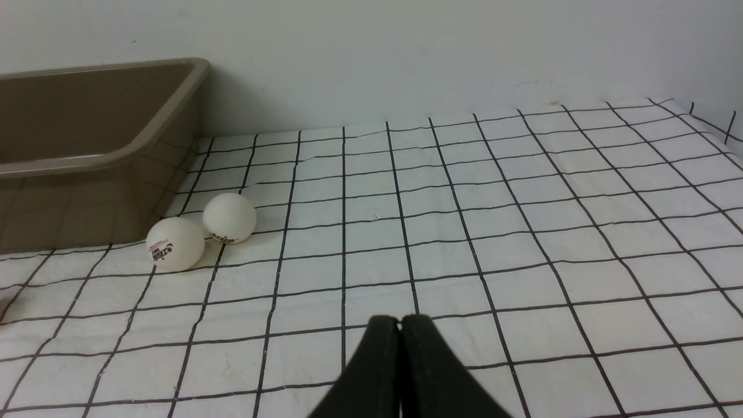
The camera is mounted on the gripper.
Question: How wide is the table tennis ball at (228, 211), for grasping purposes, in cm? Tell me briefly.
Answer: About 3.9 cm, judging by the image.

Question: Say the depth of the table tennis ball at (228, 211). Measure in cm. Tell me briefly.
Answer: Roughly 40.1 cm from the viewpoint.

